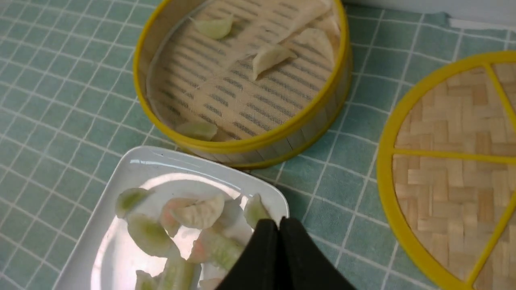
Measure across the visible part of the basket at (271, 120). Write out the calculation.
Physical size: about 24.3 cm
Edges: (135, 84), (350, 84)
Size in the image = 350 - 135 = 215 px
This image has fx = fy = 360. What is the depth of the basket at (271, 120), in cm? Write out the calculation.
Depth = focal length * physical size / size in the image = 360 * 24.3 / 215 = 40.7 cm
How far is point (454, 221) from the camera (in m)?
0.346
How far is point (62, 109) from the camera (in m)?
0.533
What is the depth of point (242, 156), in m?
0.392
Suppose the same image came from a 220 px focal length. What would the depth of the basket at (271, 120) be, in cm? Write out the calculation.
Depth = focal length * physical size / size in the image = 220 * 24.3 / 215 = 24.9 cm
